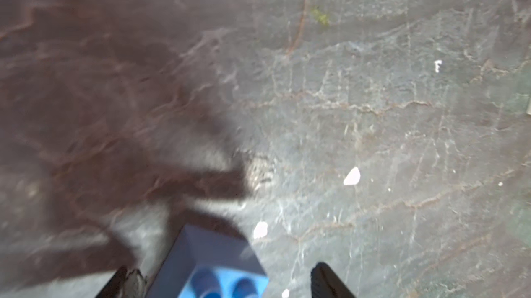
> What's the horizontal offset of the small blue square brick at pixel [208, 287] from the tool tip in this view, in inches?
0.2 inches left.
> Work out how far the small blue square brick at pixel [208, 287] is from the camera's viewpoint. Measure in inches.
3.5 inches.
